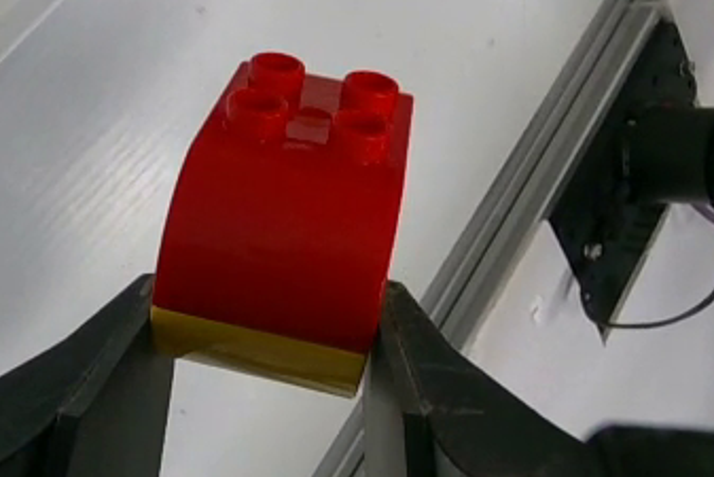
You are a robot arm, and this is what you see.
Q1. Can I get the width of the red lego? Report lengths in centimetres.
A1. 3.1

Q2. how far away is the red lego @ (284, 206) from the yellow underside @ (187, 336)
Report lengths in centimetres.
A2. 2.4

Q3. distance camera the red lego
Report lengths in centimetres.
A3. 11.7

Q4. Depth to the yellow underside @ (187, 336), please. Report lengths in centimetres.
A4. 12.2

